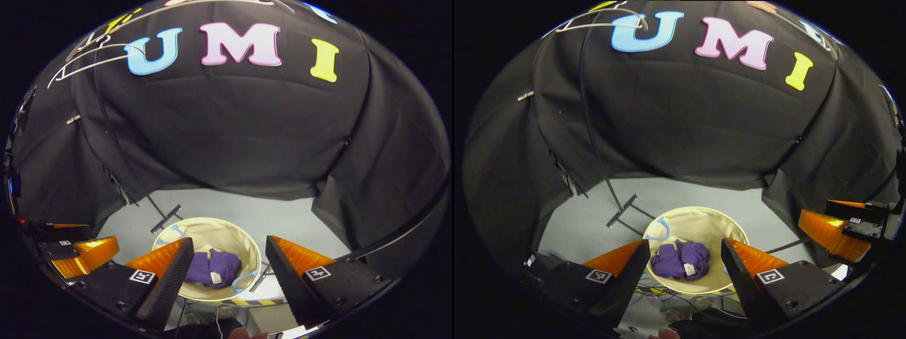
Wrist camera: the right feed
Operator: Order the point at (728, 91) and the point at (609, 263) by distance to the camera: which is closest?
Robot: point at (609, 263)
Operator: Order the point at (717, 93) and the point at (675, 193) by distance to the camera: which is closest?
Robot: point at (717, 93)
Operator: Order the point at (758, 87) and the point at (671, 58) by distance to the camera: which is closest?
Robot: point at (671, 58)
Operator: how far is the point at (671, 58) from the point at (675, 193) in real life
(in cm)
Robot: 90.0
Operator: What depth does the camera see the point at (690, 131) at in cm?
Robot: 74.9
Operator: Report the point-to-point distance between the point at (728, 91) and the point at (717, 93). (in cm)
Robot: 5.5
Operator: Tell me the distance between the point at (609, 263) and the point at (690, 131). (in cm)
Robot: 73.2
